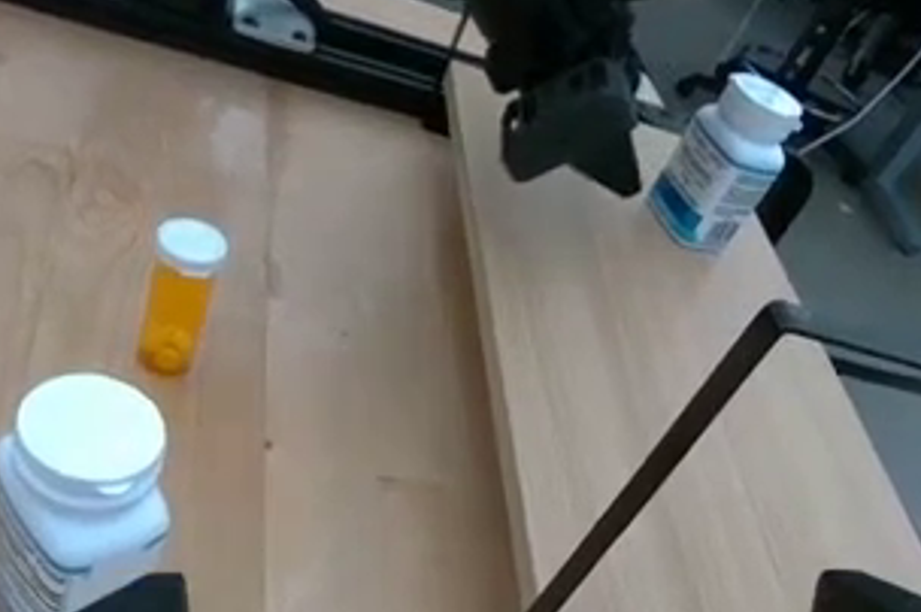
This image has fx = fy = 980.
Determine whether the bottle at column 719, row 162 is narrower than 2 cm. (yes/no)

no

